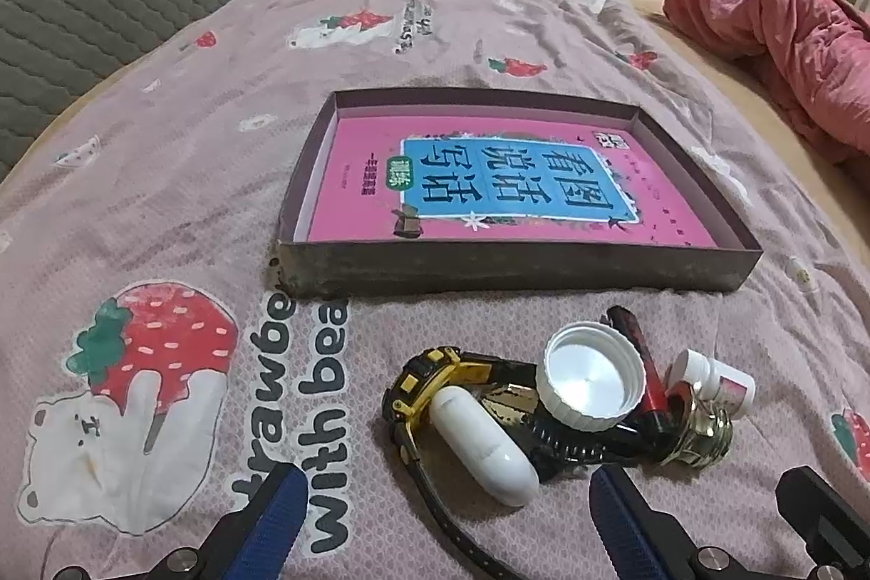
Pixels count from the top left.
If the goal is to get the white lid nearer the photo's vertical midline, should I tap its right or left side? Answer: right
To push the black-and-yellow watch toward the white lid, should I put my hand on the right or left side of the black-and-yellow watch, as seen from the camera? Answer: left
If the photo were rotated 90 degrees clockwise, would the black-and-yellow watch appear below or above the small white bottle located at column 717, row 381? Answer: above
